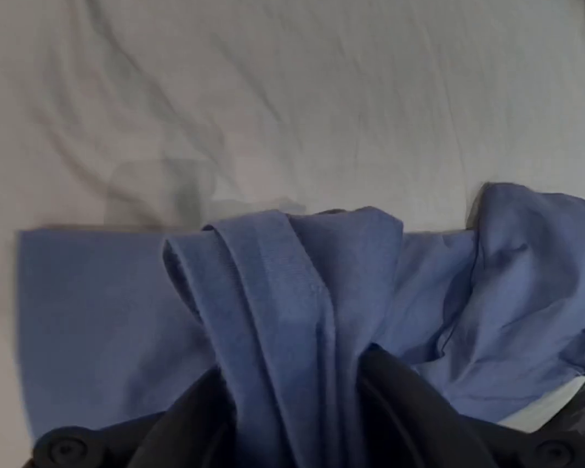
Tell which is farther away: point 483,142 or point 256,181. point 483,142
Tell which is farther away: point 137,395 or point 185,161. point 185,161
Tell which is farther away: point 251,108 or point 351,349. point 251,108
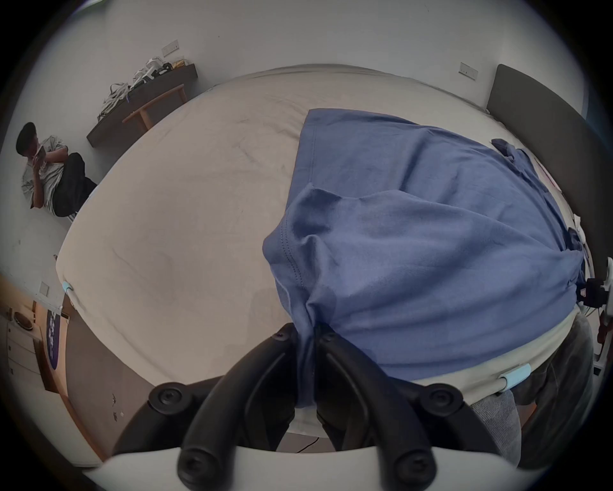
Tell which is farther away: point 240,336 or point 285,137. point 285,137
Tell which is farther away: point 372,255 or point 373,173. point 373,173
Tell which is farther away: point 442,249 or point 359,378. point 442,249
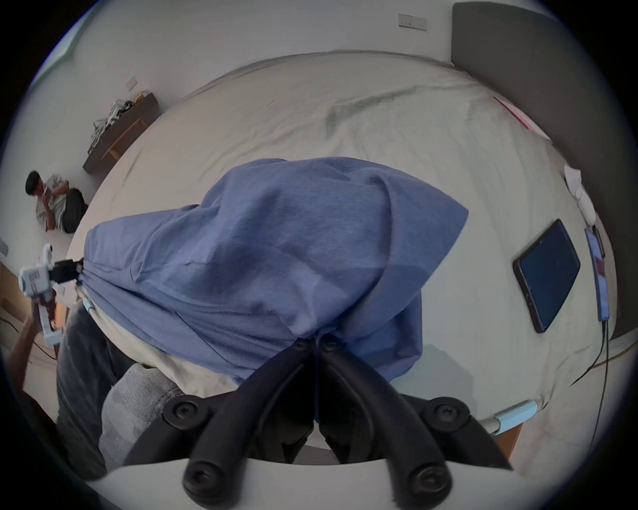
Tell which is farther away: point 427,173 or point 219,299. point 427,173
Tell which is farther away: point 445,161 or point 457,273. point 445,161
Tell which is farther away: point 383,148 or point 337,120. point 337,120
